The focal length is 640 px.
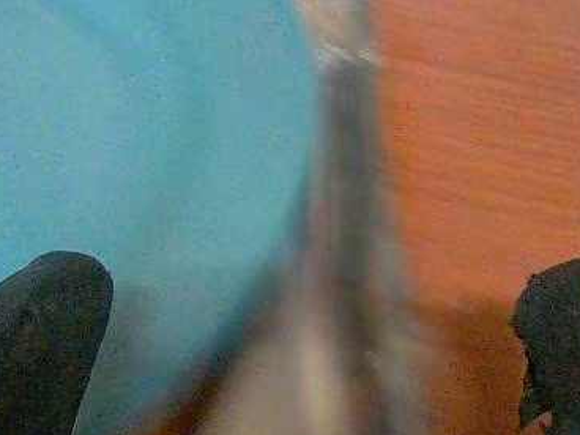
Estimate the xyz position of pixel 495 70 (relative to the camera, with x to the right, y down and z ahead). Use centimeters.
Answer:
(6.7, -4.8, 20.9)

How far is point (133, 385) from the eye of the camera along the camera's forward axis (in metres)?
0.108

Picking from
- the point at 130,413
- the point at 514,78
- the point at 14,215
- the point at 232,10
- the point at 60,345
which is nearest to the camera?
the point at 60,345

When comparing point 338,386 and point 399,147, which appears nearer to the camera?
point 338,386

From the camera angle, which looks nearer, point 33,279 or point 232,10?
point 33,279

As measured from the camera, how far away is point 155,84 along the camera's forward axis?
0.164 m

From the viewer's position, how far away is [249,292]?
123mm

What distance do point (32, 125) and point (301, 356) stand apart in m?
0.088

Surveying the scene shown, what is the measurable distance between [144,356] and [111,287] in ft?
0.058

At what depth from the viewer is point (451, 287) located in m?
0.149

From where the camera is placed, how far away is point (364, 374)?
0.123 metres

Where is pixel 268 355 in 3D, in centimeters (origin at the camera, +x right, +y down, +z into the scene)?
(-0.4, 2.6, 11.9)

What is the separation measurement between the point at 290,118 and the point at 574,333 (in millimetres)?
82

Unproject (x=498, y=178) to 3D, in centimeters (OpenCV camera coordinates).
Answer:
(5.7, -1.1, 17.7)

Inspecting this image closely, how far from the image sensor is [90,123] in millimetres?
157

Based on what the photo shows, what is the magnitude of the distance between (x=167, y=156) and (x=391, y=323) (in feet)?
0.209

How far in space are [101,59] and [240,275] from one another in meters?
0.085

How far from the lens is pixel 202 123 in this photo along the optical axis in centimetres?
15.2

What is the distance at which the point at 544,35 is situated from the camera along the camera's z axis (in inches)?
9.03

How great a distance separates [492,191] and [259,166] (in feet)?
0.230

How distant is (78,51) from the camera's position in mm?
173

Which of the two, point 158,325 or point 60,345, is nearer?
point 60,345

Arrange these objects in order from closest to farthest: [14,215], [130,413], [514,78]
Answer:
[130,413] → [14,215] → [514,78]
